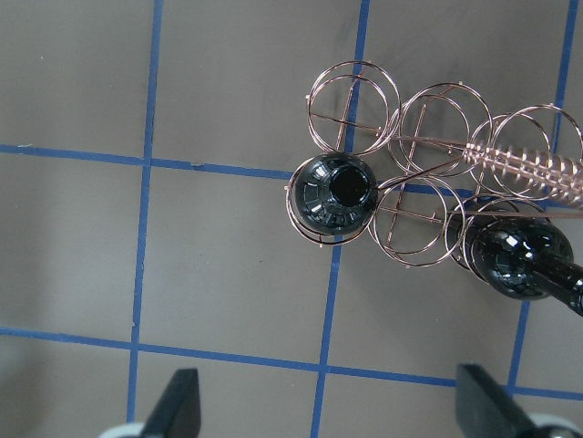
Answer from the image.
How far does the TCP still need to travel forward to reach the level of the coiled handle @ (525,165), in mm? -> 34 mm
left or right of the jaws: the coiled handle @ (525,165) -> right
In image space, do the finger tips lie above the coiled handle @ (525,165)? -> no
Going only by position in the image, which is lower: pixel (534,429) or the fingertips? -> pixel (534,429)
